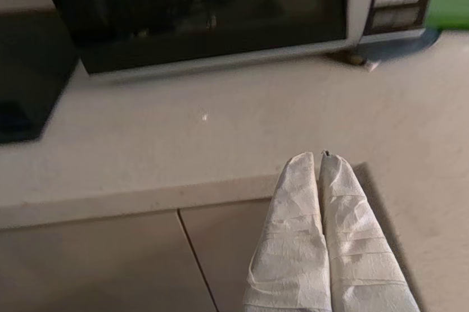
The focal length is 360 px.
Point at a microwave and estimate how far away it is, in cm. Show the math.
Position in the image: (149, 27)
Endpoints: (68, 30), (420, 30)
Apparent size = 420 - 68 = 352 px
True size ≈ 48.5 cm
Distance = focal length × true size / apparent size = 360 × 48.5 / 352 = 49.6 cm
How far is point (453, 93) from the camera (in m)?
0.466
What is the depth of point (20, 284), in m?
0.465
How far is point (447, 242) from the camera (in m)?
0.330
